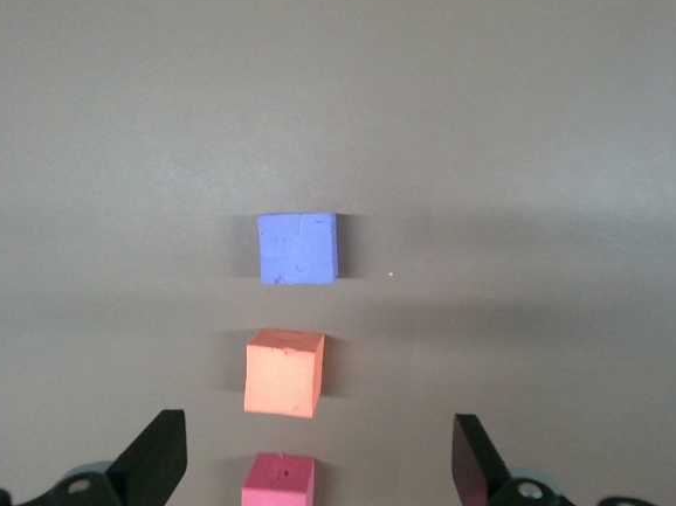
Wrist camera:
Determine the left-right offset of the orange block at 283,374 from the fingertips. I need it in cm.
About 4.6cm left.
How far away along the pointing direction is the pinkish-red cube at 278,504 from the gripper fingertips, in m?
Roughly 0.231m ahead of the tips.
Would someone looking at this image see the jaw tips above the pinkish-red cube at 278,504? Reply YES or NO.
YES.
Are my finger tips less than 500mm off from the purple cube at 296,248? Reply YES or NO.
YES
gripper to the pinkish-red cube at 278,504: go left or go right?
Pretty sure it's left.
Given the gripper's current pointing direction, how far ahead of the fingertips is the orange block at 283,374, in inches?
8.7in ahead.
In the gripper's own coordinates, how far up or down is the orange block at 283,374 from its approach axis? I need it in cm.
Go 4.9cm down.
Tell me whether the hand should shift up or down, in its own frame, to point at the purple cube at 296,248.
It's up.
